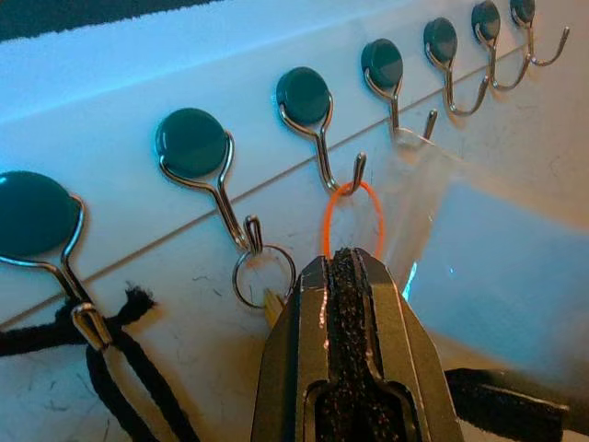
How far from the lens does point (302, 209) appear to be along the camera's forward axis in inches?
4.81

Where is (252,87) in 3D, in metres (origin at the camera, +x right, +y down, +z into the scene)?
(-0.013, -0.039, 0.111)

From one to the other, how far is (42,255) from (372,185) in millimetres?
104

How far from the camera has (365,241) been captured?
13.9cm

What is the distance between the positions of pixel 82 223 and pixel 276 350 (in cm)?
5.3

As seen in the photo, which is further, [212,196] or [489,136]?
[489,136]

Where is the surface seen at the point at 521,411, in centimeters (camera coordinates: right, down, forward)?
(6.4, 5.5, 10.7)

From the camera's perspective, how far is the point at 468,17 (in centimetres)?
16.9

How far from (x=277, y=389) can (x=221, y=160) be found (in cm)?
6.1

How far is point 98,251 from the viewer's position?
88 millimetres

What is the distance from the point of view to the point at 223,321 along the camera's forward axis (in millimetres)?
109

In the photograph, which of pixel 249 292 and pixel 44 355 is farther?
pixel 249 292

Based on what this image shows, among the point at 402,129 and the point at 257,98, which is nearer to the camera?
the point at 257,98

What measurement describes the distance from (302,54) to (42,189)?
0.273 feet

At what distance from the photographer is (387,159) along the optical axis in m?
0.14

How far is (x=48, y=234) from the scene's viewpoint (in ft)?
0.27

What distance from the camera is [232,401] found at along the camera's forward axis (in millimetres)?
112

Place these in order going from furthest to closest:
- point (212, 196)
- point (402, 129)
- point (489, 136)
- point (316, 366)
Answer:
point (489, 136), point (402, 129), point (212, 196), point (316, 366)

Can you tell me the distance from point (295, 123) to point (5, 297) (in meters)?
0.09

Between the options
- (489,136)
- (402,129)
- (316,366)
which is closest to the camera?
(316,366)

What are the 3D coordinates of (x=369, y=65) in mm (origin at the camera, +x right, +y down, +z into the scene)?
(25, -54, 132)

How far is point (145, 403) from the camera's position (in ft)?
0.32

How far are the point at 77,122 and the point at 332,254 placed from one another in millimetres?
84
